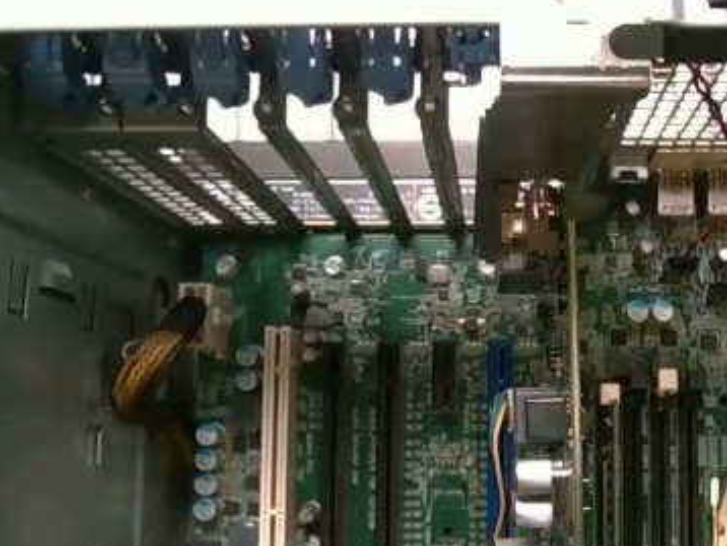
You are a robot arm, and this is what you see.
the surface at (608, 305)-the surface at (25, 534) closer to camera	the surface at (25, 534)
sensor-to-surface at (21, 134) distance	22.1 cm
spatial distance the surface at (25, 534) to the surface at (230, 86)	12.8 cm
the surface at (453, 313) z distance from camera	30.3 cm
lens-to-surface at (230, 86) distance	20.1 cm
